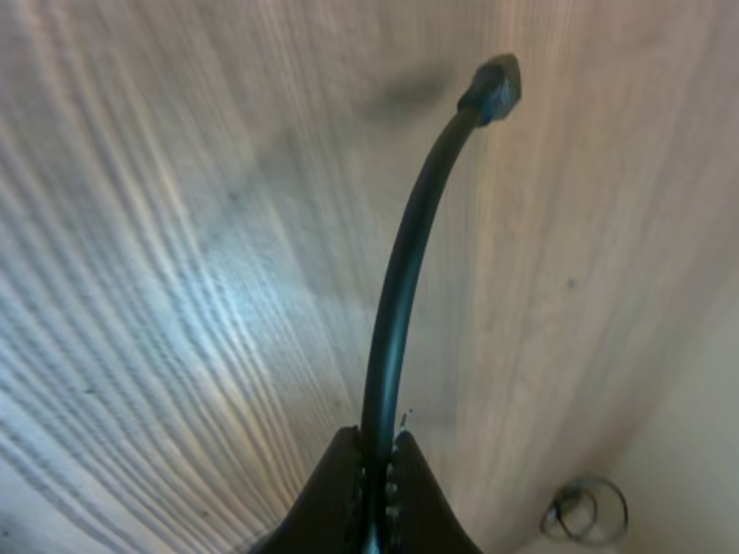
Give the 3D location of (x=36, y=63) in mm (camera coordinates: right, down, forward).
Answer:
(-82, -53, 124)

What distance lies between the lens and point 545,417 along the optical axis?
51.7cm

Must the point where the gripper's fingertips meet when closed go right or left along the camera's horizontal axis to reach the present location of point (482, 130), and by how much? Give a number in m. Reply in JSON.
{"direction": "right", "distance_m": 0.047}

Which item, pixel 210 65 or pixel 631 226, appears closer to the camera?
pixel 210 65

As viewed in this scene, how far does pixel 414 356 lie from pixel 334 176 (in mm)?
149

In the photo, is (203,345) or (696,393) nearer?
(203,345)

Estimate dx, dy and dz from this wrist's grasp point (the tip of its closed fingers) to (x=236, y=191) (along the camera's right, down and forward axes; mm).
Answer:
(-47, -64, 78)

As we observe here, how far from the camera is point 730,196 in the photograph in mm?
381

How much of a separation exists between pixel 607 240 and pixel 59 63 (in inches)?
12.29

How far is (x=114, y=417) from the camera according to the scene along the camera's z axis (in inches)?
8.48

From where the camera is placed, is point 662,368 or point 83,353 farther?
point 662,368

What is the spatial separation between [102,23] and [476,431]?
41.1 centimetres

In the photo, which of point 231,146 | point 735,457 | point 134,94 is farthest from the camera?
point 735,457

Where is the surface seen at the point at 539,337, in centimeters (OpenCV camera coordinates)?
(12.9, 4.6, 37.7)

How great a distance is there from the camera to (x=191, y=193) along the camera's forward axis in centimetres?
16.6

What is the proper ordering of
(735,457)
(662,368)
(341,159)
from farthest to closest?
1. (735,457)
2. (662,368)
3. (341,159)

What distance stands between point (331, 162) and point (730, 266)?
19.27 inches

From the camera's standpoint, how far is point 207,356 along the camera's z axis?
218 millimetres

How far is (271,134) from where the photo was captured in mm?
166

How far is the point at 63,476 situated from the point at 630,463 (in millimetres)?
922

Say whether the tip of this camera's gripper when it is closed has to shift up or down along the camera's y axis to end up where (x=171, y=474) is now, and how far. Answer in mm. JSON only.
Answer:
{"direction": "down", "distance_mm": 70}

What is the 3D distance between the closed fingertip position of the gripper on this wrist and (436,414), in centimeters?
29.3

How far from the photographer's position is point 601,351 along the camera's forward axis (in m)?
0.468

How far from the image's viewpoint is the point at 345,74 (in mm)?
165

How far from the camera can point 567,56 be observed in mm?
206

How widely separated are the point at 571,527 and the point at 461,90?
115.4 cm

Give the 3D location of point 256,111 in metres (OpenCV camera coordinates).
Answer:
(-0.036, -0.052, 0.158)
